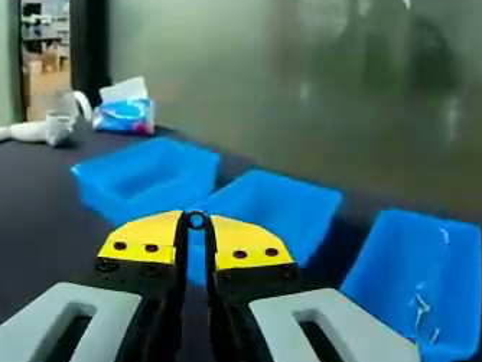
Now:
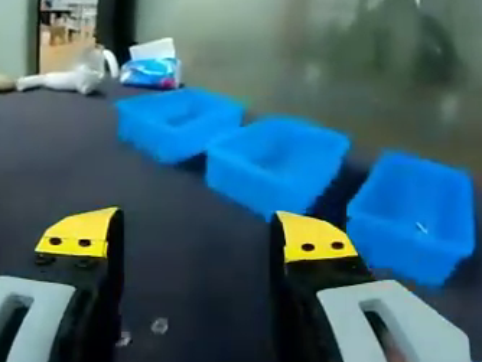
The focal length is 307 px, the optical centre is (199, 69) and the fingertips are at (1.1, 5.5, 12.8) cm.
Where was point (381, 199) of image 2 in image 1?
[379, 267]
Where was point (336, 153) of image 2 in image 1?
[327, 210]
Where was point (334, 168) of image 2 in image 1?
[325, 224]
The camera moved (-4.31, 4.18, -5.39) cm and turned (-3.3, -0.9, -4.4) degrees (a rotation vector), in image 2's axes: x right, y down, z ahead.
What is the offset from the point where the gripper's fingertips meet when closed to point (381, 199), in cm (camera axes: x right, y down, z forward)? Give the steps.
Same point in image 1: (379, 267)
Lens distortion: too large to triangulate
Estimated depth ~ 28.2 cm
Right of the camera ~ 20.8 cm
Down from the camera ~ 14.9 cm
Offset = (right, down, depth) - fingertips = (20.8, 14.9, 28.2) - (1.1, 5.5, 12.8) = (19.7, 9.4, 15.4) cm
Is that point where the fingertips would close? no
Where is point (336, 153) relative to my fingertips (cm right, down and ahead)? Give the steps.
Same point in image 1: (327, 210)
Lens distortion: too large to triangulate
Estimated depth ~ 32.6 cm
Right of the camera ~ 16.2 cm
Down from the camera ~ 9.9 cm
Offset = (right, down, depth) - fingertips = (16.2, 9.9, 32.6) - (1.1, 5.5, 12.8) = (15.1, 4.4, 19.8) cm
Is that point where the fingertips would close? no
